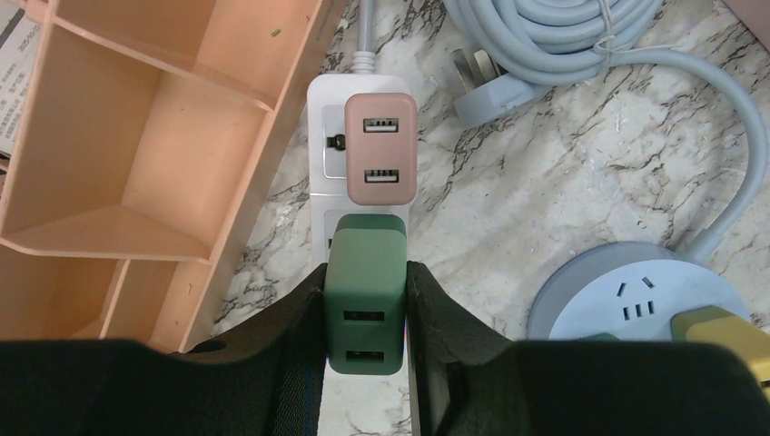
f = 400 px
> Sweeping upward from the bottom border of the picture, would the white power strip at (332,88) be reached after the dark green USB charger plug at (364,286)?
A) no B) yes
B
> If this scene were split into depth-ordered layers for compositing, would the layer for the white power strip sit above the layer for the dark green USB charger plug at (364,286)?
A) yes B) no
B
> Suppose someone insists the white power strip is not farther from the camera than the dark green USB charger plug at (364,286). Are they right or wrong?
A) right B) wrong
B
